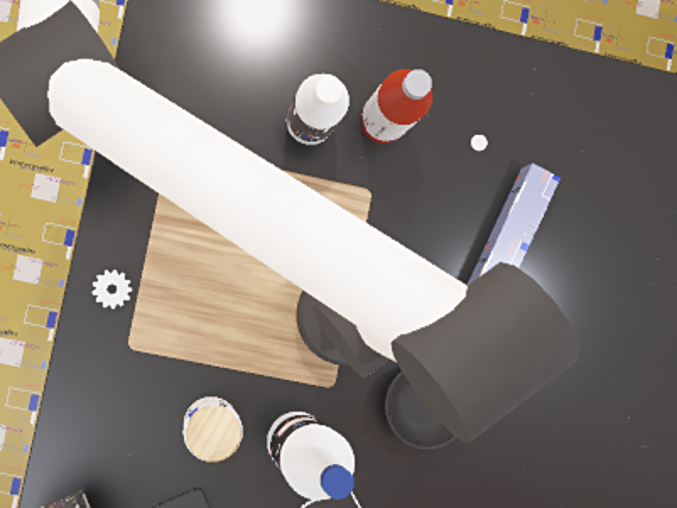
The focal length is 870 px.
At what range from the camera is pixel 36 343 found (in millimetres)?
1945

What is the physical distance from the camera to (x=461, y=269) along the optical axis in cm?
115.7

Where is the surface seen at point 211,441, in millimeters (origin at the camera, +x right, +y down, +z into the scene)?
(-144, 213, 977)

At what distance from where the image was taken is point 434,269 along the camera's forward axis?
0.69 meters

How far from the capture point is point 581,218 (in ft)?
3.91

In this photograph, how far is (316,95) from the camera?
0.99 m

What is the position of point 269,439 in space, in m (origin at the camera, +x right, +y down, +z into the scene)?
(-0.087, 0.231, 1.073)

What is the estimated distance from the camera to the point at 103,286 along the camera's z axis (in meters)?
1.06

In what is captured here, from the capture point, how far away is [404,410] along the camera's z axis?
3.687 feet

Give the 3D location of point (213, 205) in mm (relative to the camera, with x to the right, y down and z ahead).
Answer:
(-105, -41, 728)

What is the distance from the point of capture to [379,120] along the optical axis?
3.523ft

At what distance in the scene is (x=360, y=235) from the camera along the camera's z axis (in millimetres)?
697
